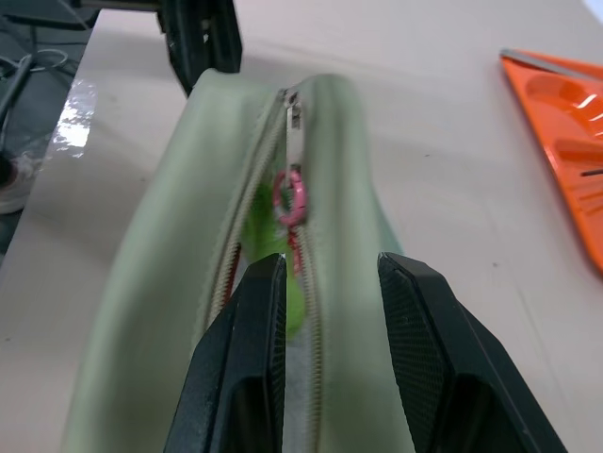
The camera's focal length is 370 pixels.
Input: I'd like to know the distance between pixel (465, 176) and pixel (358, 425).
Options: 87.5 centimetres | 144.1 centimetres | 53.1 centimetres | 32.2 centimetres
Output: 32.2 centimetres
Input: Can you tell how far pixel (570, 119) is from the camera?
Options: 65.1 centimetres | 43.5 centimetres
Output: 43.5 centimetres
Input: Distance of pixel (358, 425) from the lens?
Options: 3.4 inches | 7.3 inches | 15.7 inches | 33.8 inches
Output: 3.4 inches
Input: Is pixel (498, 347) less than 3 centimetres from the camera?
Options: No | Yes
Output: No
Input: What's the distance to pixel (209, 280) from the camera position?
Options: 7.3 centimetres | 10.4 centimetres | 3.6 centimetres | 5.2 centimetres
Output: 10.4 centimetres
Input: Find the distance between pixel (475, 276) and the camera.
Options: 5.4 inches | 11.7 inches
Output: 11.7 inches
